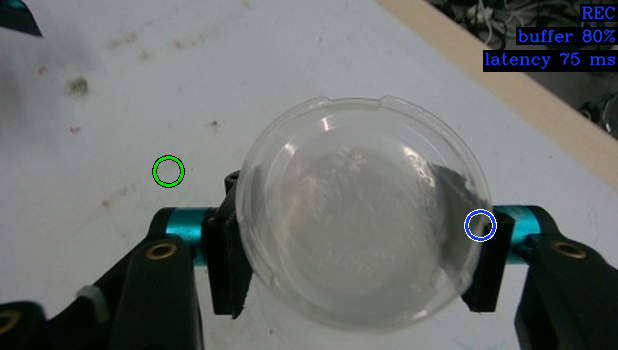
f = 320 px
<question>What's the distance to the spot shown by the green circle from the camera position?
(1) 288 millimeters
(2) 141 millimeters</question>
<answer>(1) 288 millimeters</answer>
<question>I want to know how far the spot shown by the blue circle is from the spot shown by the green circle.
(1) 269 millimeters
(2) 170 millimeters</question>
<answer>(1) 269 millimeters</answer>
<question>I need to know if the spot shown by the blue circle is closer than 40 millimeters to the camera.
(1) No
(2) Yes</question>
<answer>(1) No</answer>
